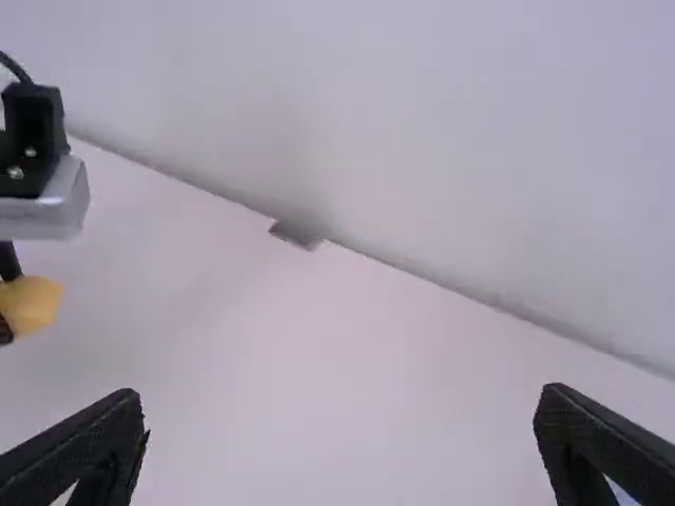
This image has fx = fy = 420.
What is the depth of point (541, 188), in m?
0.41
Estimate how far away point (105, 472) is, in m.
0.08
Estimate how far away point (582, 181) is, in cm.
39.3
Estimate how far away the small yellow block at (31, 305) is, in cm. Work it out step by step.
Physical size ≈ 3.5 cm
Endpoints: (31, 276), (31, 331)
Size in pixels = 331 - 276 = 55 px
Distance = focal length · physical size / size in pixels = 420 · 3.5 / 55 = 26.7 cm
